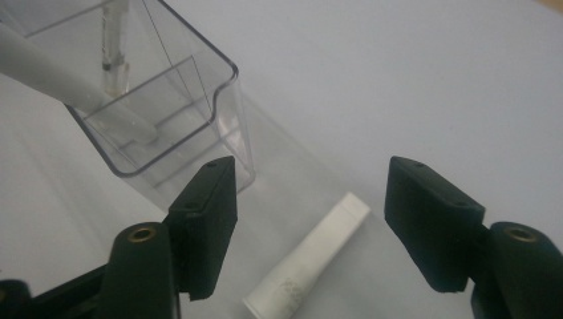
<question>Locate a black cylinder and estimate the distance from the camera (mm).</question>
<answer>I don't see the black cylinder anywhere in the frame.</answer>
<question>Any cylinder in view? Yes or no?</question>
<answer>Yes.</answer>
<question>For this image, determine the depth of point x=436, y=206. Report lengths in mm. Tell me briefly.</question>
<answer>It's roughly 74 millimetres from the lens.</answer>
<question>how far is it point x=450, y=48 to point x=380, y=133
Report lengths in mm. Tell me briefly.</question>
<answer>About 123 millimetres, straight-line.</answer>
